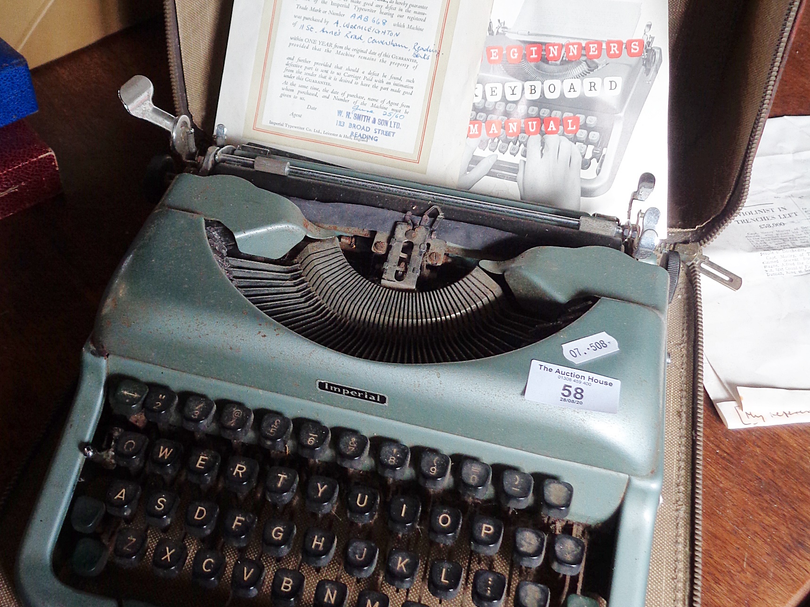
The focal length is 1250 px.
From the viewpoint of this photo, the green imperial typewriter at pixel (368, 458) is 60 cm away.
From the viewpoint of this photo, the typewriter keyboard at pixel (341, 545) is 60 cm away.
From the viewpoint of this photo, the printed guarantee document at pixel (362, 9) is 69 cm away.
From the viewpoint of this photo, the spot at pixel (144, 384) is 60 cm away.
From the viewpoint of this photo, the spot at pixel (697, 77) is 71 cm away.
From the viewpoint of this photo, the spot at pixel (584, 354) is 58 cm away.
